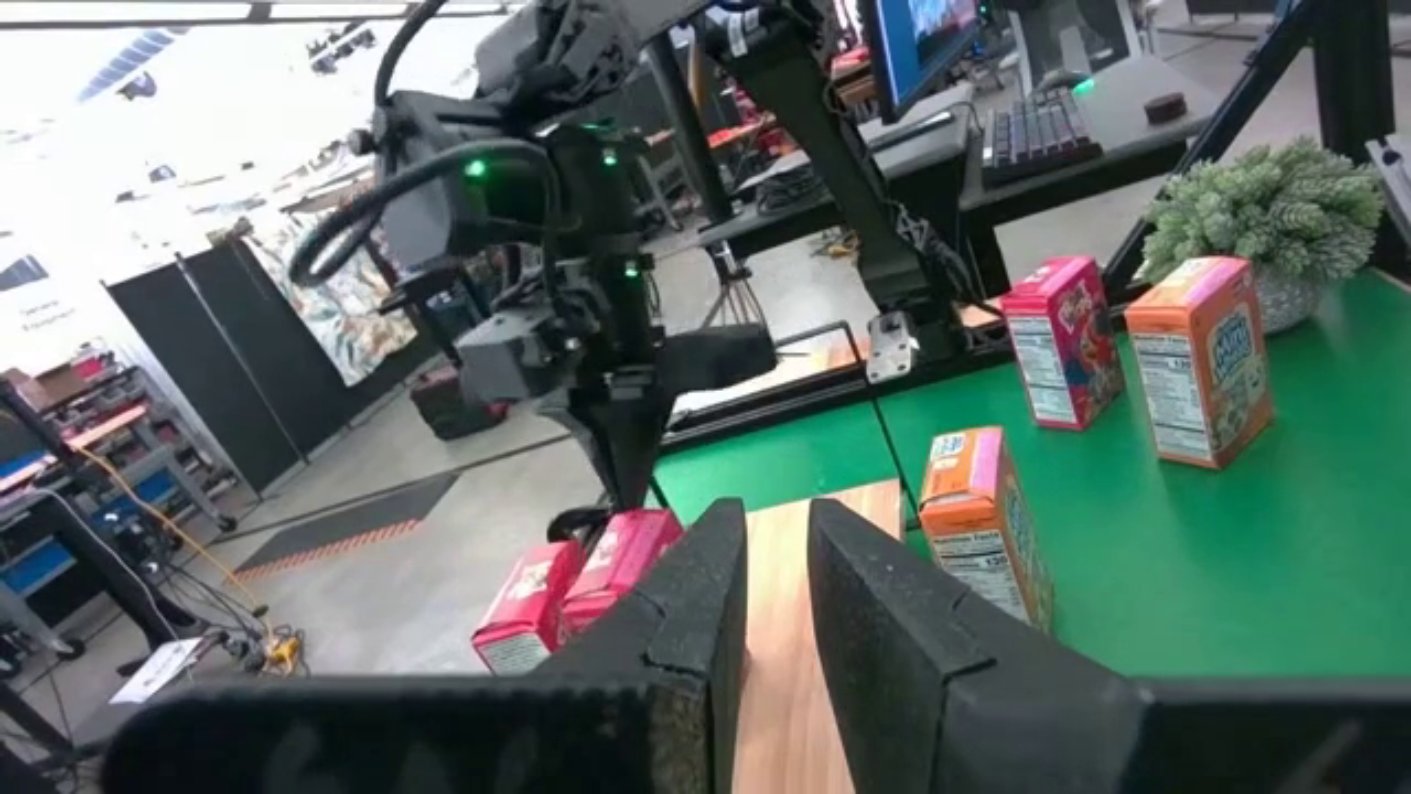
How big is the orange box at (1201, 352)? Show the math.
True size ~ 13.6 cm
Edges: (1181, 264), (1227, 462)
Size in the image = sqrt((1227 - 1181)**2 + (462 - 264)**2) = 203 px
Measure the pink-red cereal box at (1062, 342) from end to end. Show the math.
True size ~ 13.4 cm
Edges: (1044, 264), (1082, 428)
Size in the image = sqrt((1082 - 1044)**2 + (428 - 264)**2) = 168 px
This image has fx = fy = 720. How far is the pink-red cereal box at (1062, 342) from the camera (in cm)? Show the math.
Distance from the camera = focal length * true size / size in the image = 720 * 13.4 / 168 = 57.4 cm
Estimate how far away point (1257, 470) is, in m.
0.463
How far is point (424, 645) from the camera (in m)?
2.534
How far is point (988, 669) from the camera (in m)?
0.059
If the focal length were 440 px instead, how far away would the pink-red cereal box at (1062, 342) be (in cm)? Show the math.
Distance from the camera = focal length * true size / size in the image = 440 * 13.4 / 168 = 35.1 cm
